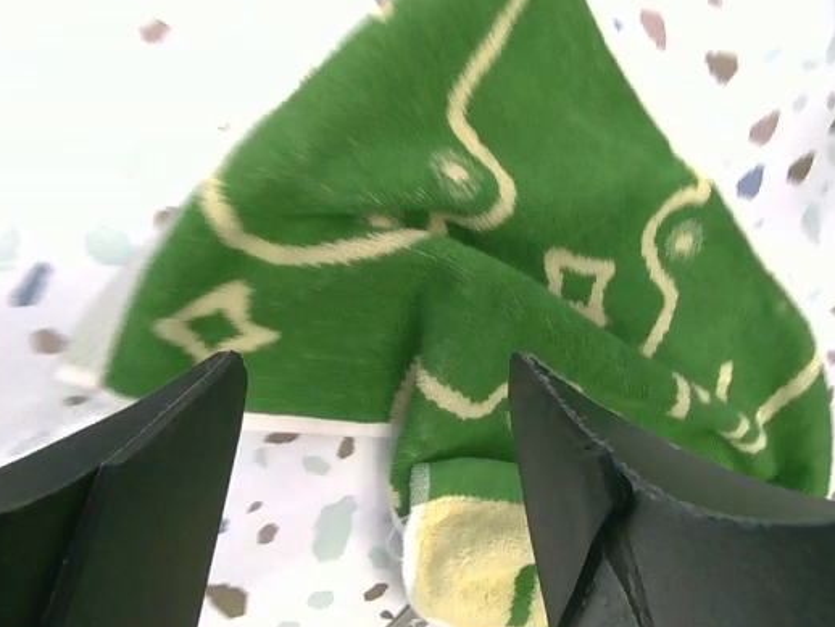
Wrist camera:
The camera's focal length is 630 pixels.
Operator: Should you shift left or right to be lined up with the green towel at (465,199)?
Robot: Right, no doubt.
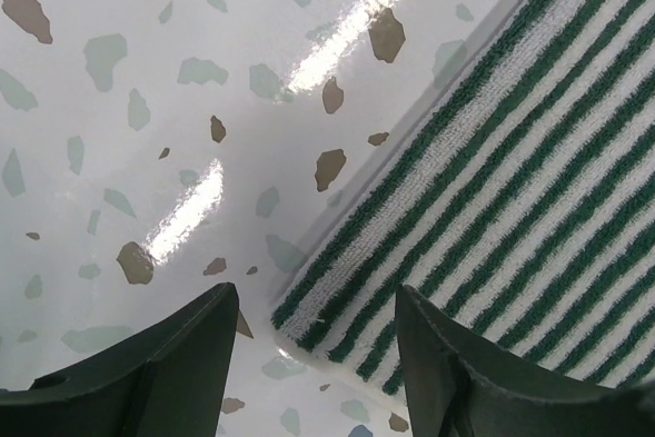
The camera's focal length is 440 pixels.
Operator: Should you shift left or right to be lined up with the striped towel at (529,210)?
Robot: Right, no doubt.
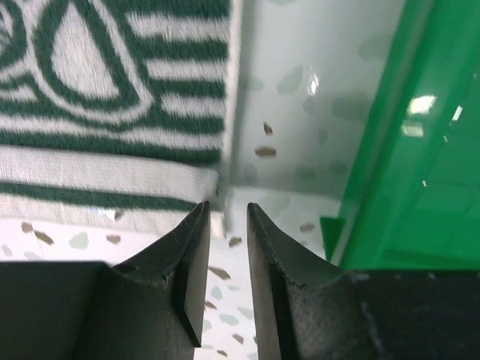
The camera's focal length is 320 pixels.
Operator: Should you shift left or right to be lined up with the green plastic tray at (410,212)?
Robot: Right, no doubt.
